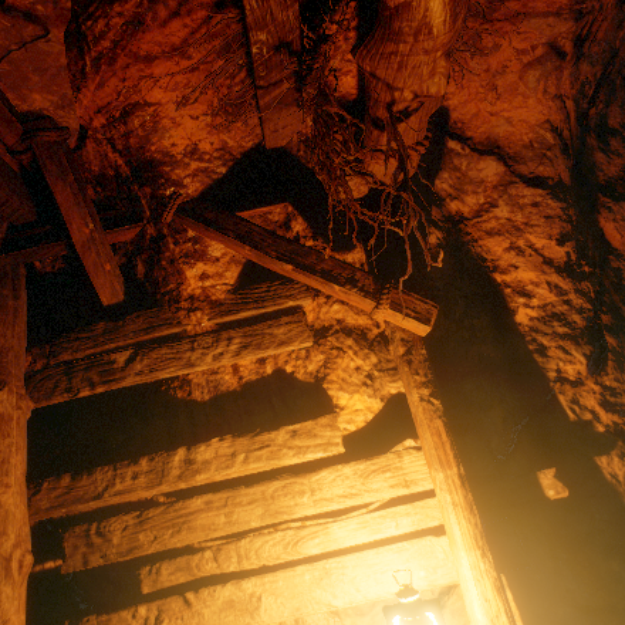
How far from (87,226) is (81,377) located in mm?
1026

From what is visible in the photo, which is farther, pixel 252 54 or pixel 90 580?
pixel 90 580

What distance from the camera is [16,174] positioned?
2933 mm

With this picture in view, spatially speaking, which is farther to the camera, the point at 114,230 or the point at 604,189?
the point at 604,189

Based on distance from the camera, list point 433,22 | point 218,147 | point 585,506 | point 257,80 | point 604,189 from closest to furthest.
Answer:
point 433,22, point 257,80, point 218,147, point 585,506, point 604,189

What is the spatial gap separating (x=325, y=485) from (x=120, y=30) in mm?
2784

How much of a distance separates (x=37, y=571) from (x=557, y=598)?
3417 millimetres

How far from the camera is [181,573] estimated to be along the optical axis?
2.71m

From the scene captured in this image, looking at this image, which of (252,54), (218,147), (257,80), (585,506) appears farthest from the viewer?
(585,506)

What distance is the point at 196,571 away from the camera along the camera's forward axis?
2.72 meters

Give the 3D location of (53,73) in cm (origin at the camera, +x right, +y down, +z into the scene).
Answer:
(-143, -132, 232)

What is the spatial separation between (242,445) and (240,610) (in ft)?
2.90

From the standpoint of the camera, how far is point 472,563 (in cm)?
249

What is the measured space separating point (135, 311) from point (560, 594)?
3.32 metres

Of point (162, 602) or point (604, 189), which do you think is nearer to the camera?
point (162, 602)

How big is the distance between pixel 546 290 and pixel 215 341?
7.66 ft

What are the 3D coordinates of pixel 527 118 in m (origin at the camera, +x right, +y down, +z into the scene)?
(1.43, -1.31, 3.12)

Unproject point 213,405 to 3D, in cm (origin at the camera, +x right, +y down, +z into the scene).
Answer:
(-69, 63, 311)

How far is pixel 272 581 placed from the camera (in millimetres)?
2701

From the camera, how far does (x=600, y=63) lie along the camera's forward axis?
3.33 m

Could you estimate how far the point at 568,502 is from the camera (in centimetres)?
318

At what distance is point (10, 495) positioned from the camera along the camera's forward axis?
8.47 feet

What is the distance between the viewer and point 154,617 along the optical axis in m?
2.64
